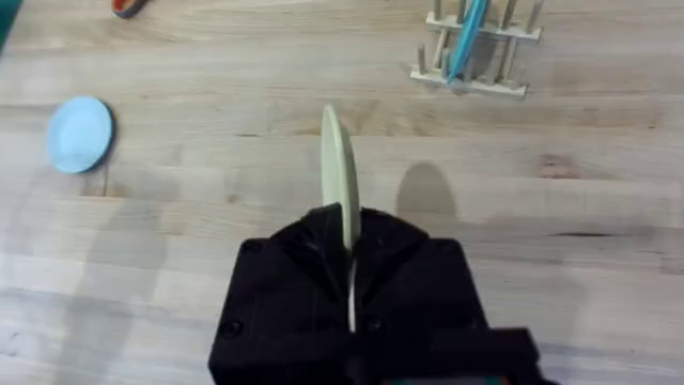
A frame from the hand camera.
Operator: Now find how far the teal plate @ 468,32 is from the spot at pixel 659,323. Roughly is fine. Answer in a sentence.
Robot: Going straight from the spot at pixel 659,323 to the teal plate @ 468,32 covers 0.33 meters.
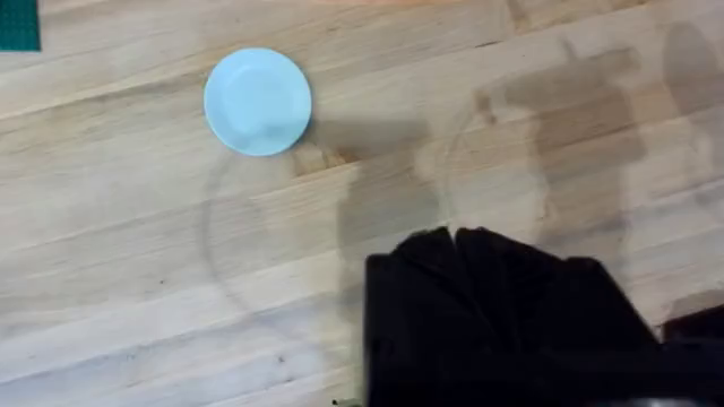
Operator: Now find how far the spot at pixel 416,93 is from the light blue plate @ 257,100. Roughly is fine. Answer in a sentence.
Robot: Going straight from the light blue plate @ 257,100 to the spot at pixel 416,93 covers 0.18 meters.
